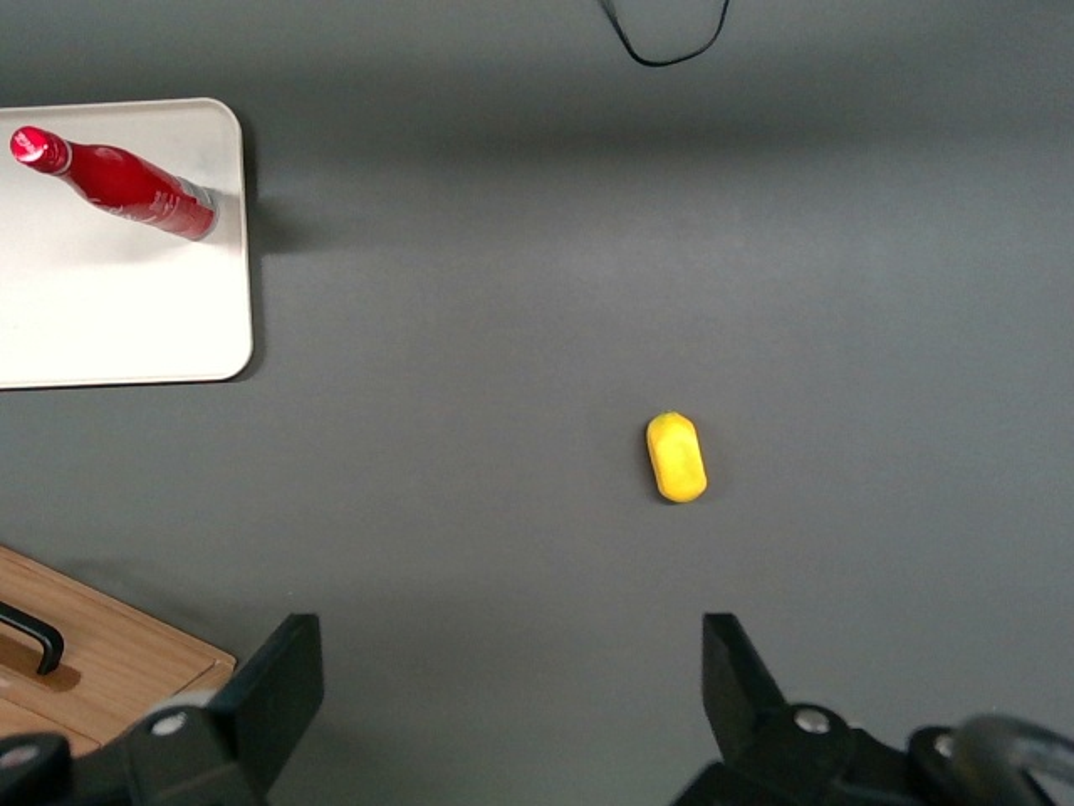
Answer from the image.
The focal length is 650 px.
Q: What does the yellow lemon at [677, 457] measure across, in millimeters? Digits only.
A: 47
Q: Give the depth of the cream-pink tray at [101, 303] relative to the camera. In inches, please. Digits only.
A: 24.7
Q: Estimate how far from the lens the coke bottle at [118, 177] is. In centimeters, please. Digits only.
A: 48.6
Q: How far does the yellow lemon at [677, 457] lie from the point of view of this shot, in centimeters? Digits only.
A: 57.2
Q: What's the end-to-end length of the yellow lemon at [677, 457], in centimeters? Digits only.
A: 8.5
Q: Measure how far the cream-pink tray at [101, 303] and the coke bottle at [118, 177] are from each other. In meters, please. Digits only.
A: 0.194
